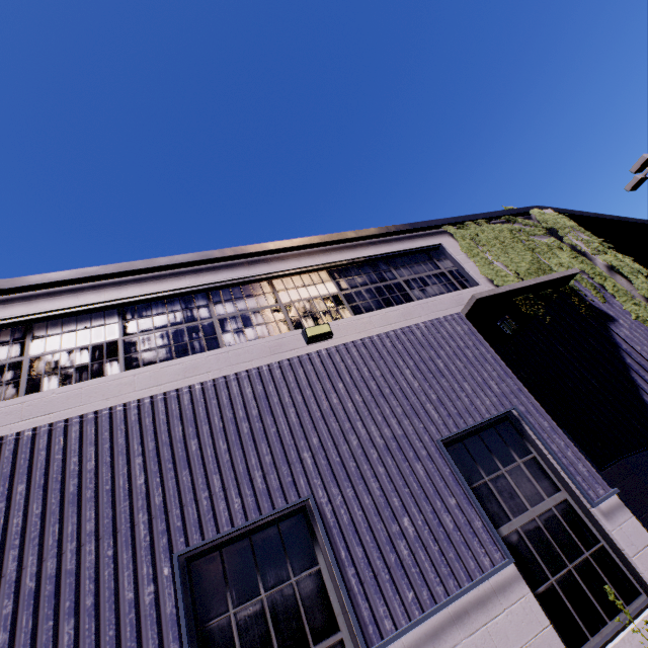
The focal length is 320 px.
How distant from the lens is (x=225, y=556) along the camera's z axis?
11.9 feet

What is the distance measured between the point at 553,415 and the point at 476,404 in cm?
390

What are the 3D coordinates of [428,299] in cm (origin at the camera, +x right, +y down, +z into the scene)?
(211, -50, 652)

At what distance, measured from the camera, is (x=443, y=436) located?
4.64 m

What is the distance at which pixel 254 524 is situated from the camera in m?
3.76

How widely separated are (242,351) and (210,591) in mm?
2944

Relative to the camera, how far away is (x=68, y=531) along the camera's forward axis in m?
3.45

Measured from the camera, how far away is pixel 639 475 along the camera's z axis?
6.85 meters

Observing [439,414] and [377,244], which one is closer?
[439,414]

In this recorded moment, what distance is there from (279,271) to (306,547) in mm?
4580

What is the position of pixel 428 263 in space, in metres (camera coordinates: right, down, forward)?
(2.43, -1.40, 7.50)

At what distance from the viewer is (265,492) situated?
393cm

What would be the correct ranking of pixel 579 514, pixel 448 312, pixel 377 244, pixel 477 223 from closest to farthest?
1. pixel 579 514
2. pixel 448 312
3. pixel 377 244
4. pixel 477 223

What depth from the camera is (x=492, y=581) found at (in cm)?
368

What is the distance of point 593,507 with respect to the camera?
432 centimetres

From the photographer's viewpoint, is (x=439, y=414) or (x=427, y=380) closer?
(x=439, y=414)

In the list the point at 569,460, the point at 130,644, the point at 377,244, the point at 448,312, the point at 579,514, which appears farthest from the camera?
the point at 377,244

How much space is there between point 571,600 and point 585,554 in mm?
625

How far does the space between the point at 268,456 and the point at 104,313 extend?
3.71m

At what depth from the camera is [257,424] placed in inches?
175

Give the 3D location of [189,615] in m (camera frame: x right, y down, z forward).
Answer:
(-1.33, 2.88, 3.21)

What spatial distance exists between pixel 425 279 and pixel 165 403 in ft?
18.2

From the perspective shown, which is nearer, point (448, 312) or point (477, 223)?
point (448, 312)
